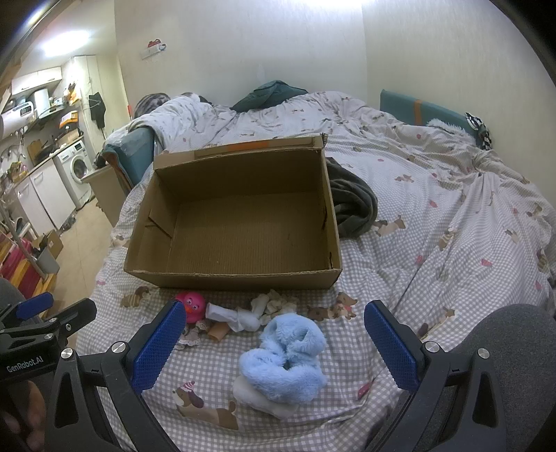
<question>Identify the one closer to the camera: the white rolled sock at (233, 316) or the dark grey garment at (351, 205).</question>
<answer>the white rolled sock</answer>
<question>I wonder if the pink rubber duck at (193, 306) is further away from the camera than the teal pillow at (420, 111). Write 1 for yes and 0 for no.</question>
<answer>0</answer>
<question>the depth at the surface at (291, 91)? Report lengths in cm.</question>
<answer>roughly 129.0 cm</answer>
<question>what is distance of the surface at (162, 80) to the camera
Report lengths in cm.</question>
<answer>roughly 119.8 cm</answer>
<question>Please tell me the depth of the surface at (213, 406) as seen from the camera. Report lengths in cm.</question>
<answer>roughly 16.8 cm</answer>
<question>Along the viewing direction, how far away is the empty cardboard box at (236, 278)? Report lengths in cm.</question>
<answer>roughly 22.8 cm</answer>
